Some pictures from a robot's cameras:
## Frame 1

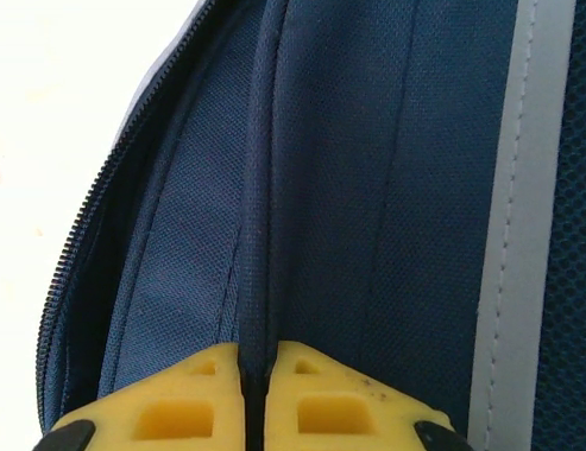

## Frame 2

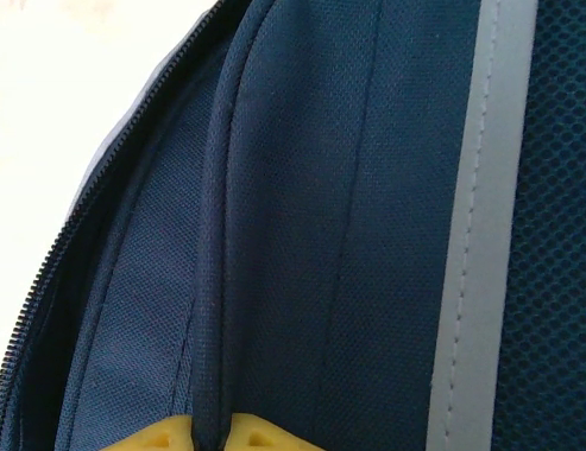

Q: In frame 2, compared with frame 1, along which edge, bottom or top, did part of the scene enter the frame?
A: top
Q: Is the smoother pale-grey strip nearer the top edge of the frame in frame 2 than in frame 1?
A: no
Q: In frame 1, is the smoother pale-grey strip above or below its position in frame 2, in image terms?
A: above
